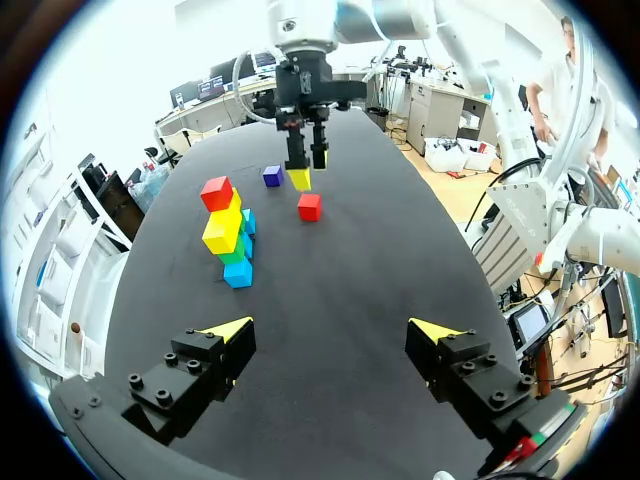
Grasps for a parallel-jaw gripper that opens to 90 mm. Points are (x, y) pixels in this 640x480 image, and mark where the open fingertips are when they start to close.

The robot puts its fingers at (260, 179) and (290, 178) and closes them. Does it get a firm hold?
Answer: Yes

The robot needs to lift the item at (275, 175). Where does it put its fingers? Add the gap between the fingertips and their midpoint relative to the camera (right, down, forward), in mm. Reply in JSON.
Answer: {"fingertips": [[262, 180], [286, 179]], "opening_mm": 54, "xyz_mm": [-113, -132, 404]}

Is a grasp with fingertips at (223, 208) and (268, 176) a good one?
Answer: No

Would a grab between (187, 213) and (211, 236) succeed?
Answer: No

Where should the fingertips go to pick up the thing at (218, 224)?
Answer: [[200, 213], [241, 210]]

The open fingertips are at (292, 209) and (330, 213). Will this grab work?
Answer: Yes

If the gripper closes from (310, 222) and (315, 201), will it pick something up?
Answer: Yes

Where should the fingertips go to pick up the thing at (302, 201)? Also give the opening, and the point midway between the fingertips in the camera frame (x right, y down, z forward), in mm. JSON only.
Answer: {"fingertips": [[295, 210], [327, 212]], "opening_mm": 53, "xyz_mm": [-31, -55, 342]}

